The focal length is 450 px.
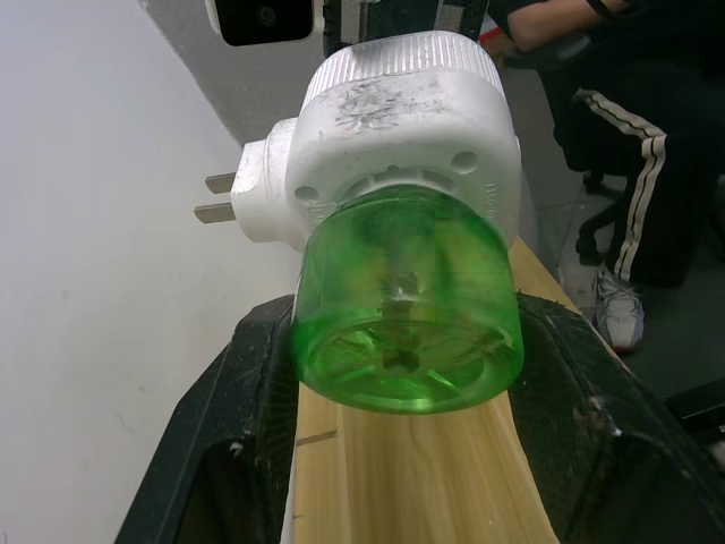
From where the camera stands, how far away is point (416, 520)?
33.3 centimetres

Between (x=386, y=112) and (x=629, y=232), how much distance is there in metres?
0.997

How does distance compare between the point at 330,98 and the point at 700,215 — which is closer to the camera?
the point at 330,98

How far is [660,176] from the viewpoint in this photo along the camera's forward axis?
844 millimetres

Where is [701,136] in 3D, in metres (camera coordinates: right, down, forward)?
(0.615, -0.243, 0.802)

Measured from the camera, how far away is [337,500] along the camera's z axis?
1.243 feet

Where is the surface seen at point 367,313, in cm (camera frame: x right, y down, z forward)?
(0.1, 0.7, 7.0)

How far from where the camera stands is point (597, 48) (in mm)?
897

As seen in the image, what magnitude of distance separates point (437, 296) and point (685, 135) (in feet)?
3.187

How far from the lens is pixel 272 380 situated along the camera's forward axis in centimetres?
6.7

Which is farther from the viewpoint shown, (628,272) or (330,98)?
(628,272)

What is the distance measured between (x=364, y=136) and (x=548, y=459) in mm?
64

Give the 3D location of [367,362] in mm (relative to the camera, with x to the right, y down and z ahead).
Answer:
(1, 16, 79)

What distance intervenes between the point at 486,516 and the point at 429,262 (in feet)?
0.997

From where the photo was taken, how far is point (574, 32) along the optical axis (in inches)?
34.12

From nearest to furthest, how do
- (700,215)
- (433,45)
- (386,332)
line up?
(386,332) → (433,45) → (700,215)

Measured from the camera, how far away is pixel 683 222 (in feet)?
2.852

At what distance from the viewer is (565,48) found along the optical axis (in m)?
0.882

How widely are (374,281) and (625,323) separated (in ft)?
3.557

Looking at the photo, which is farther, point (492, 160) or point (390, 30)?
point (390, 30)

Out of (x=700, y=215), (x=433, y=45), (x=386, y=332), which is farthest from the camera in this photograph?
(x=700, y=215)

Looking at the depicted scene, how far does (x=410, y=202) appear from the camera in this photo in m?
0.079

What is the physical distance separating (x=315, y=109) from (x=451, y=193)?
0.034 metres
